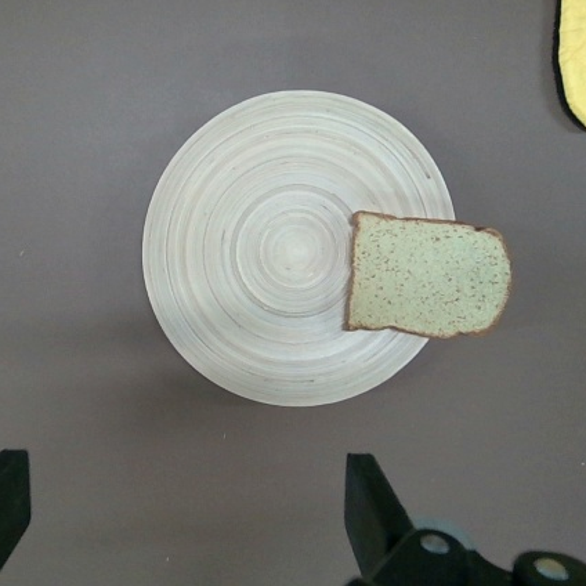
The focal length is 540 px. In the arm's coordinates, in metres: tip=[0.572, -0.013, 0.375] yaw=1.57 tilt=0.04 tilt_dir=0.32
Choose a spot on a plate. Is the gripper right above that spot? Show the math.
Plate: pixel (254, 202)
Spot straight below the gripper: (208, 276)
Error right in the image ≈ 0.046 m
Error up in the image ≈ 0.071 m
Image right, in the arm's axes = (cos(yaw), sin(yaw)) = (cos(1.57), sin(1.57)) = (0.001, 1.000)
Image up, in the arm's axes = (-sin(yaw), cos(yaw)) = (-1.000, 0.001)
Move = error right × image right + error up × image up = 0.046 × (0.001, 1.000) + 0.071 × (-1.000, 0.001) = (-0.071, 0.046) m
New position = tip + move = (0.572, -0.013) + (-0.071, 0.046) = (0.501, 0.033) m
Distance to move = √((-0.071)² + 0.046²) = 0.085 m
Lined up (within 0.02 m)? 0.085 ≥ 0.02, so no
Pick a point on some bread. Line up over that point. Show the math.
Bread: pixel (430, 278)
Spot straight below the gripper: (208, 276)
Error right in the image ≈ 0.205 m
Error up in the image ≈ -0.001 m
Image right, in the arm's axes = (cos(yaw), sin(yaw)) = (cos(1.57), sin(1.57)) = (0.001, 1.000)
Image up, in the arm's axes = (-sin(yaw), cos(yaw)) = (-1.000, 0.001)
Move = error right × image right + error up × image up = 0.205 × (0.001, 1.000) + (-0.001) × (-1.000, 0.001) = (0.001, 0.205) m
New position = tip + move = (0.572, -0.013) + (0.001, 0.205) = (0.573, 0.192) m
Distance to move = √(0.001² + 0.205²) = 0.205 m
Lined up before the move (within 0.02 m)? 0.205 ≥ 0.02, so no
